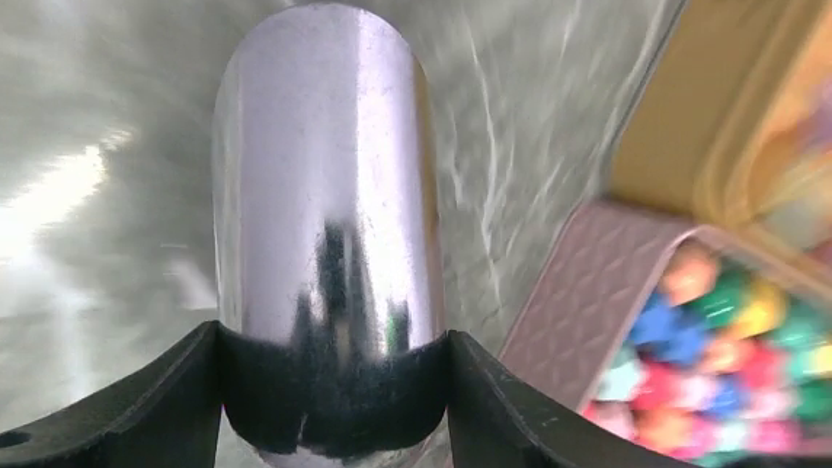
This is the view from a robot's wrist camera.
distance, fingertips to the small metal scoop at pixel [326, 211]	1.7 in.
